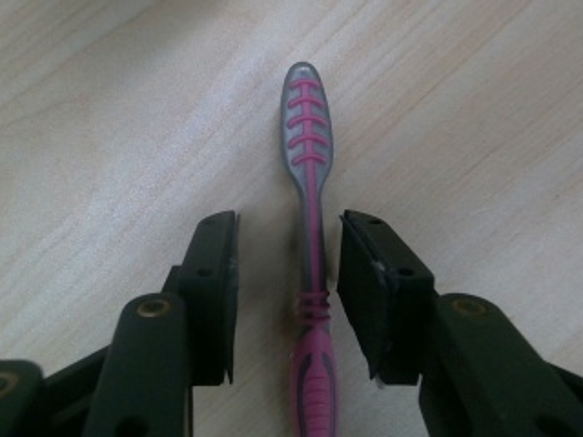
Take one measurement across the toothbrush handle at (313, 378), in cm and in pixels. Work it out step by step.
Actual size: about 1.1 cm
Endpoints: (290, 378), (334, 378)
Apparent size = 334 - 290 = 44 px
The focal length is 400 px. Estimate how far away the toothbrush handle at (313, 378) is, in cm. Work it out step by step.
Distance = focal length * actual size / apparent size = 400 * 1.1 / 44 = 10.0 cm
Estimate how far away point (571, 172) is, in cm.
11.9
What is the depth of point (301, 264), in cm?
10.1
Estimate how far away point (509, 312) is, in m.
0.118
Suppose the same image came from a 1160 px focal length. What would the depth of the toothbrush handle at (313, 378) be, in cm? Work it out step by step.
Distance = focal length * actual size / apparent size = 1160 * 1.1 / 44 = 29.0 cm
